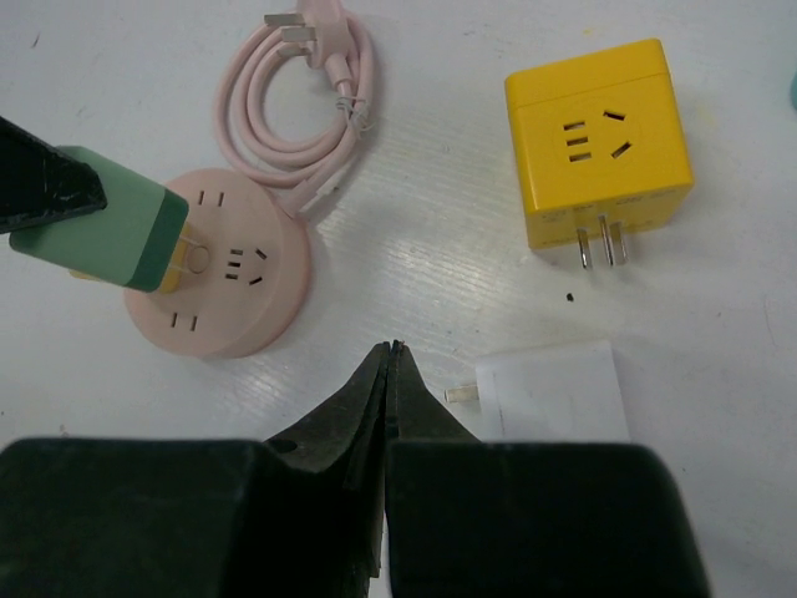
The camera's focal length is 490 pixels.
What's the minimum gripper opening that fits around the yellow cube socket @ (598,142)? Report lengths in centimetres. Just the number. 5.8
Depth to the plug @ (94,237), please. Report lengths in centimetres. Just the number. 16.7
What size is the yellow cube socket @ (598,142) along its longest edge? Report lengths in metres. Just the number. 0.087
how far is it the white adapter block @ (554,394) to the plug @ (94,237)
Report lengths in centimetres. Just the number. 17.9
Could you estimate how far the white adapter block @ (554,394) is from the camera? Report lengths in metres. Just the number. 0.194
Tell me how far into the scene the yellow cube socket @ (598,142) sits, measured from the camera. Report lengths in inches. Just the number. 7.0
